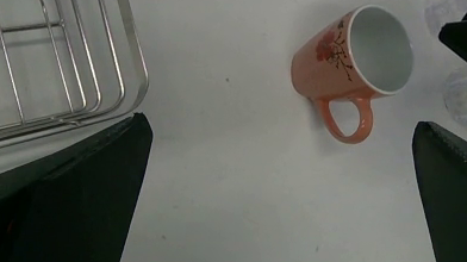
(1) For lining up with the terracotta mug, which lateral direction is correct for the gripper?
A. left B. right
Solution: B
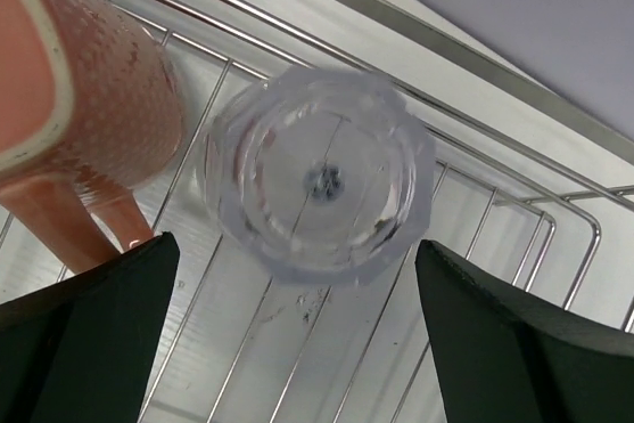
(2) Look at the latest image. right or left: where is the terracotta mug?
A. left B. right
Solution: A
